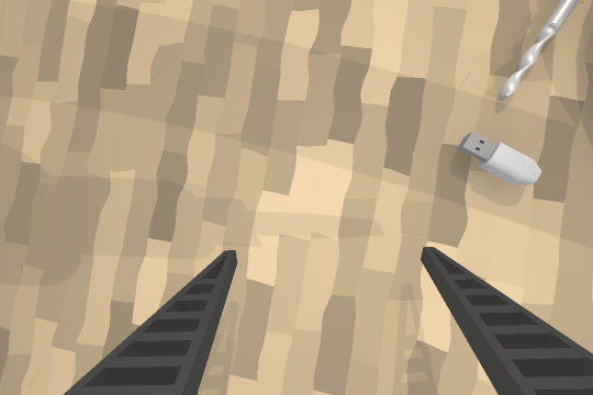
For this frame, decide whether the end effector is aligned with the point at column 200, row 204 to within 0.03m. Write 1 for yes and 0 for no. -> 0
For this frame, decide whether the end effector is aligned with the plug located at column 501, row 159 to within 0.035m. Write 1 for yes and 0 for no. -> 0
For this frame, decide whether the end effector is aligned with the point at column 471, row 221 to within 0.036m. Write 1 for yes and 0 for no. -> 0
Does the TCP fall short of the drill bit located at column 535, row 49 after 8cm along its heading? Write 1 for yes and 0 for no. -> 0
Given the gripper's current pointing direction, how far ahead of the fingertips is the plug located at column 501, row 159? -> About 1.9cm
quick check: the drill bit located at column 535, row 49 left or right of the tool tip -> Right
